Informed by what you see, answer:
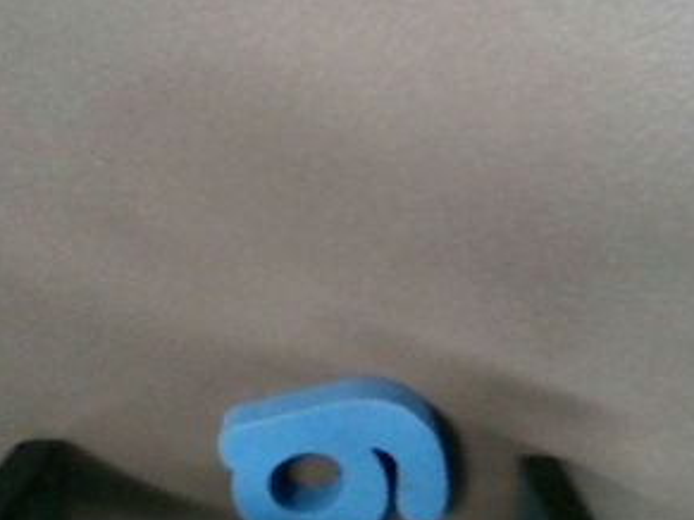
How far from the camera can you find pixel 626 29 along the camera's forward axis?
5.05 inches

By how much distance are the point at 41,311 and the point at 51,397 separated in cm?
1.4

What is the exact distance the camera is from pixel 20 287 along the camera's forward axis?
0.471ft

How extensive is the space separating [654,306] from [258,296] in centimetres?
6.0

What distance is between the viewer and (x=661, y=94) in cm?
13.1

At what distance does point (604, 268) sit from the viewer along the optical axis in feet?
0.458

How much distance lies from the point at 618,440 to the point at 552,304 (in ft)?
0.083

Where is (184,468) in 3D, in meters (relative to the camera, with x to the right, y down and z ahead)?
(-0.026, 0.033, 0.152)

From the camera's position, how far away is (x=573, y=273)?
0.459 feet

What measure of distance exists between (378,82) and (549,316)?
0.044 metres

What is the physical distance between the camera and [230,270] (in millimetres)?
142

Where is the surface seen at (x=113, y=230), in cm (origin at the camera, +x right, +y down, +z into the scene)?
(-3.5, -0.5, 14.0)

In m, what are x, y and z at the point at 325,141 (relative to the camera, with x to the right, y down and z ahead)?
(-0.003, -0.017, 0.135)

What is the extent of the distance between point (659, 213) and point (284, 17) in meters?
0.062

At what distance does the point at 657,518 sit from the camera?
0.499 feet

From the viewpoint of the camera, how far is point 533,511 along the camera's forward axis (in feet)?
0.473

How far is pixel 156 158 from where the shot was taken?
0.137m

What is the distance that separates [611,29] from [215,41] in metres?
0.057
